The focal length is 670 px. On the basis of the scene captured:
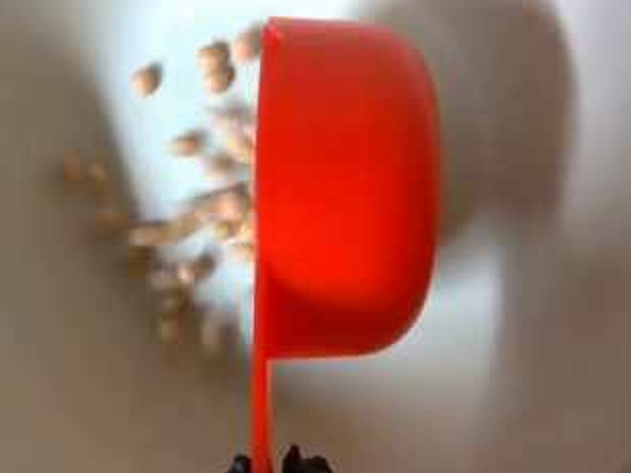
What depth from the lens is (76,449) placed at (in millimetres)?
139

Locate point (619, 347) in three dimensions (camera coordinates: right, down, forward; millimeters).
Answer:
(46, 17, 105)

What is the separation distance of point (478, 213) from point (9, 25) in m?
0.119

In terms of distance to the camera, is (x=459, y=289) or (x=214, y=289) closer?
(x=459, y=289)

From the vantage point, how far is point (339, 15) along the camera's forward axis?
0.164 meters

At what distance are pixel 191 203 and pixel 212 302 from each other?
0.027 meters

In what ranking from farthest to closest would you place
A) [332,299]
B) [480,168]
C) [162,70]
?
[162,70] → [480,168] → [332,299]

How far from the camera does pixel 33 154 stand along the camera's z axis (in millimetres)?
167

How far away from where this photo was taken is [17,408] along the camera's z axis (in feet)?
0.461

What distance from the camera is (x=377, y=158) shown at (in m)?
0.103

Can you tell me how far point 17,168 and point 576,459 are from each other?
140 mm

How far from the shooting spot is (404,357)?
0.522 feet

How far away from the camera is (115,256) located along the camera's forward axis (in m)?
0.179

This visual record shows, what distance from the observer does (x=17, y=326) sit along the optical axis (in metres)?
0.153

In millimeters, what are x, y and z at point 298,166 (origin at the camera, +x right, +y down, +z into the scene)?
(-3, -10, 100)

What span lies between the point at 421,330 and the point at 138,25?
10.6cm

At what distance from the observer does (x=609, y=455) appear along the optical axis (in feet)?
0.302

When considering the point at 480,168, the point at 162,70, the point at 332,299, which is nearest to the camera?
the point at 332,299

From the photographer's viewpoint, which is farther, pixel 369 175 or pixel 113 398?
pixel 113 398

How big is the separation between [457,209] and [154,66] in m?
0.086

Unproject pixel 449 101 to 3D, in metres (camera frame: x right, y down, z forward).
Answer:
(0.030, -0.030, 0.157)

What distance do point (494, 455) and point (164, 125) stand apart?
11.6 centimetres
